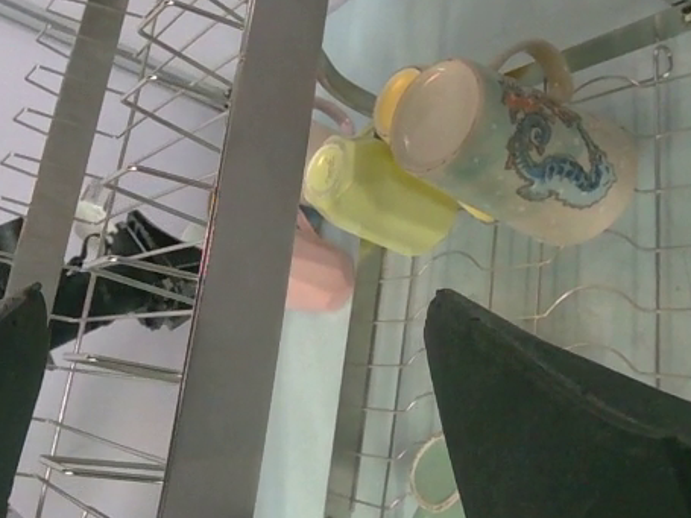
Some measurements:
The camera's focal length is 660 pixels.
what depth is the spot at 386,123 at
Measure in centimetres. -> about 49 cm
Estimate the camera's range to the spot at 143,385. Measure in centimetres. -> about 98 cm
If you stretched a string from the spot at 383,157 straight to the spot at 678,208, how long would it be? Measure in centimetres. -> about 20 cm
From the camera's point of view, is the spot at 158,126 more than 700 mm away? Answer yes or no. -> yes
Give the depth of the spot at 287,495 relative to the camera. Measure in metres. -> about 0.70 m
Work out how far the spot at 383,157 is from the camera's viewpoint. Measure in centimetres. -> about 51 cm
